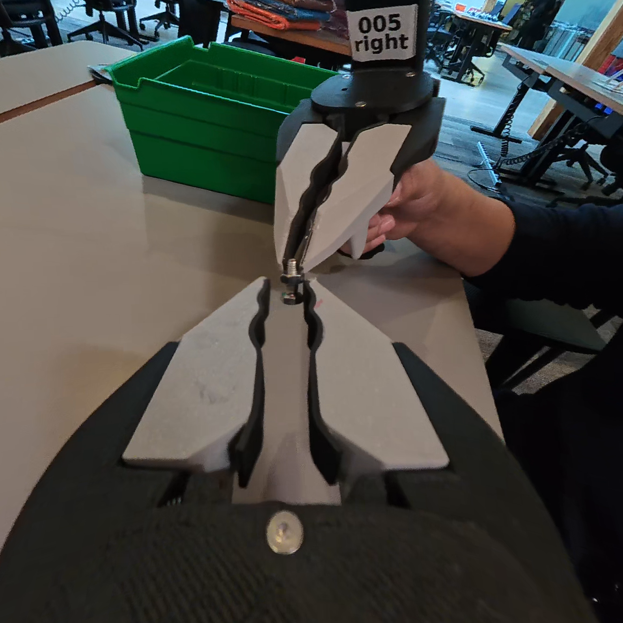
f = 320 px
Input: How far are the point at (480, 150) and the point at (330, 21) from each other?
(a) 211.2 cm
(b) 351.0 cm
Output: a
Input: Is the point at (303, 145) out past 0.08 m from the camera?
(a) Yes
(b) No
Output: a
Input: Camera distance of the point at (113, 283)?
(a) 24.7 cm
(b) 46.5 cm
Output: a
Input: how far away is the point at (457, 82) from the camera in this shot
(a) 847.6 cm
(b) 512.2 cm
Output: b
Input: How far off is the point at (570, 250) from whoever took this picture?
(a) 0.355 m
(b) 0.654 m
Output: a
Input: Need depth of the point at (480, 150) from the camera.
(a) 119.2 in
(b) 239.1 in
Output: a
